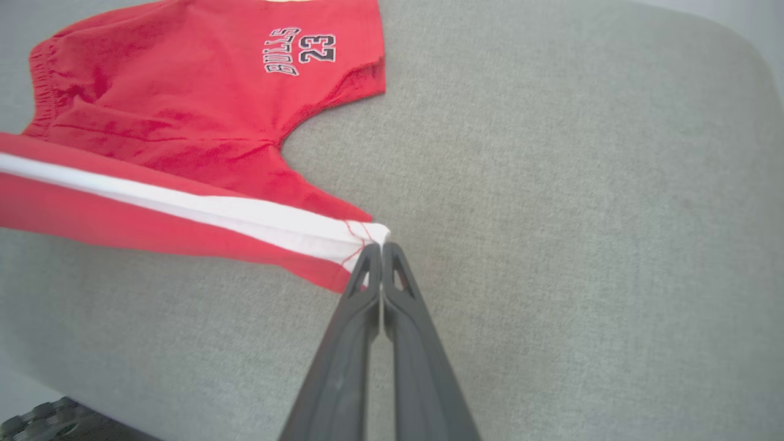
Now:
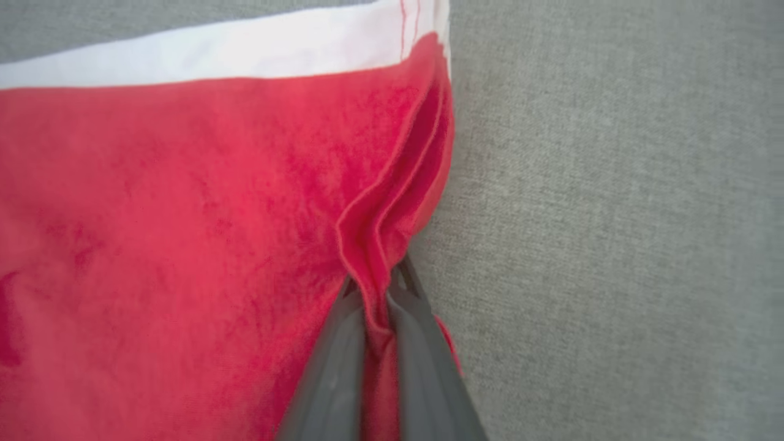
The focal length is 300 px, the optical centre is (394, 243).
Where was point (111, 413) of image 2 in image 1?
[234, 75]
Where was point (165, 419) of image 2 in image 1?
[257, 76]
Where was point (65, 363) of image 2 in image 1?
[217, 62]
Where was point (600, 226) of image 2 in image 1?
[418, 30]
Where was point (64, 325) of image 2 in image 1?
[218, 52]
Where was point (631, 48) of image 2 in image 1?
out of view
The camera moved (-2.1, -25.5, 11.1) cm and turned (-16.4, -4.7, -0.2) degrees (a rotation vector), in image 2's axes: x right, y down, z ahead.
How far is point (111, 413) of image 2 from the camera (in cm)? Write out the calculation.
Match in image 1: (234, 75)
Lens distortion: too large to triangulate
Depth by eye ≈ 9.1 cm
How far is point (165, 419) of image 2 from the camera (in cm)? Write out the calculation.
Match in image 1: (257, 76)
Lens distortion: too large to triangulate
Depth by eye ≈ 9.1 cm
